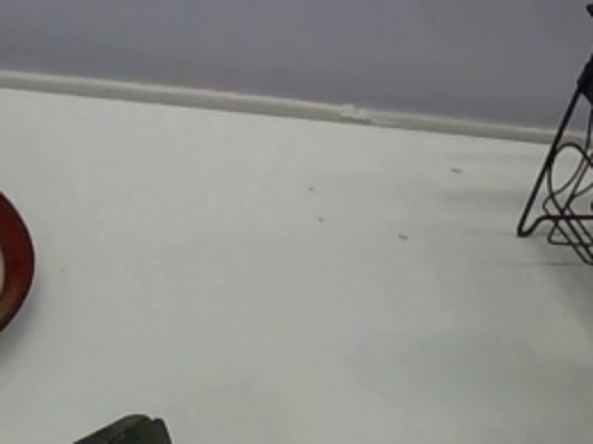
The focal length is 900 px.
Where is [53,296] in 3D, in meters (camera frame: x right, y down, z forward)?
(-0.139, 0.045, 0.550)

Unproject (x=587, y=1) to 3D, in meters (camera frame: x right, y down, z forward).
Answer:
(0.263, -0.200, 0.806)

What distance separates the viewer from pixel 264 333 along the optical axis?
0.566 meters

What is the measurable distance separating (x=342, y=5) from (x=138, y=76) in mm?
175

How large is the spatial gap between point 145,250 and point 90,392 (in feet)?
0.403

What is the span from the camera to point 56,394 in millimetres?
496

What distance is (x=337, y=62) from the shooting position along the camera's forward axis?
2.627 feet

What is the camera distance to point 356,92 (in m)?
0.823

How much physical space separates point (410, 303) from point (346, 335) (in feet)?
0.208

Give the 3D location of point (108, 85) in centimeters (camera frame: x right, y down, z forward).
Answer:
(-14.1, -10.3, 74.4)

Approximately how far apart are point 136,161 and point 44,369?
0.202 m

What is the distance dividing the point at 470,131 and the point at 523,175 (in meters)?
0.067

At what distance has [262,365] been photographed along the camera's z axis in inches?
21.47

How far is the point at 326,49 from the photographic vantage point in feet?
2.588

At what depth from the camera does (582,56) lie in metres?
0.845

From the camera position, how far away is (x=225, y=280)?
0.595m

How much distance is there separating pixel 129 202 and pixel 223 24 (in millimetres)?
200

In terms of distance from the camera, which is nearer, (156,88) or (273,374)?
(273,374)

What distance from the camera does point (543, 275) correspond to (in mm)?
682
